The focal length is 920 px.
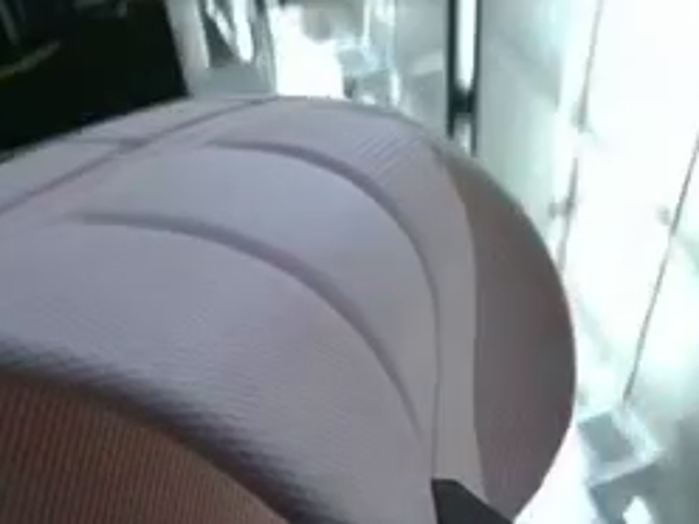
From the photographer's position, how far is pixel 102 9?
3552mm

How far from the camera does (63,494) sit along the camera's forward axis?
12.7 cm

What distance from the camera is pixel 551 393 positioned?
0.178 m

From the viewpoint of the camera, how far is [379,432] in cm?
8.7

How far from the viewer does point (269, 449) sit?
0.074m

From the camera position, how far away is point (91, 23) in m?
3.532
